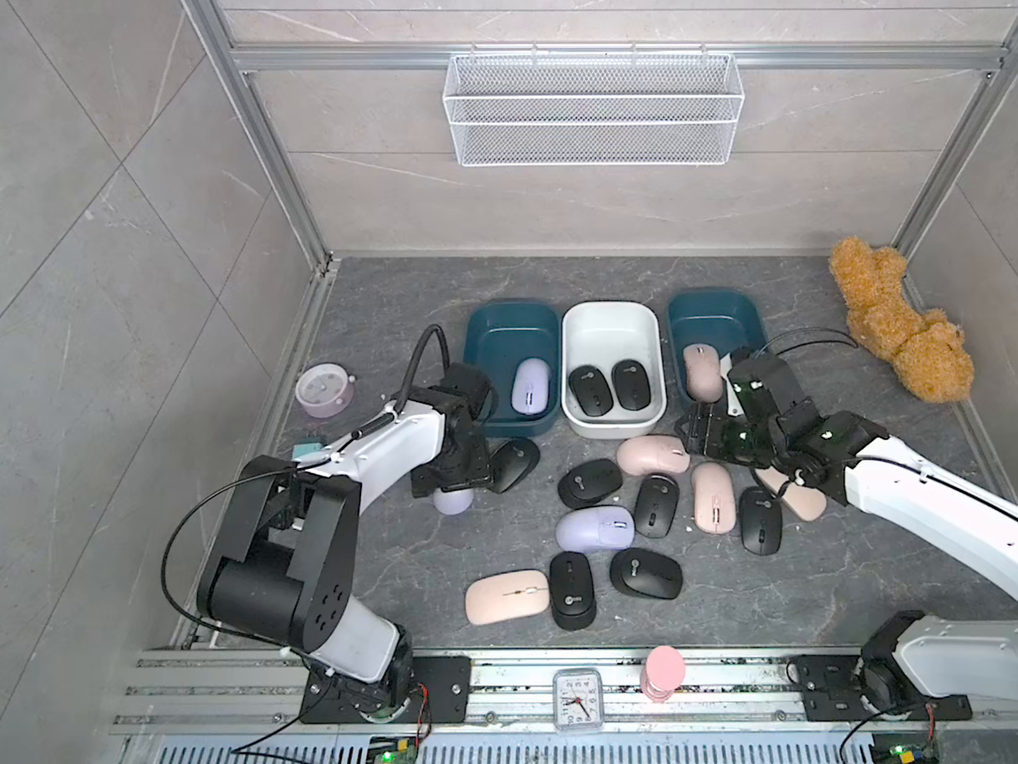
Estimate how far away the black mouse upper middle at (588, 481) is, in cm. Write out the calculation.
True span ≈ 9.9 cm
Edges: (558, 496), (617, 466)
Span in pixels = √((617 − 558)² + (496 − 466)²) = 66 px
Focal length ≈ 610 px
Depth = focal length × true span ÷ span in pixels = 610 × 9.9 ÷ 66 = 91.5 cm
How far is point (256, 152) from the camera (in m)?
1.04
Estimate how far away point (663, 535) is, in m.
0.87
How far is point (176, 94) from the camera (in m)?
0.84
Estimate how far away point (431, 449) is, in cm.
64.3
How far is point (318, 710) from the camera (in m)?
0.73
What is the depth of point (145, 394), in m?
0.79
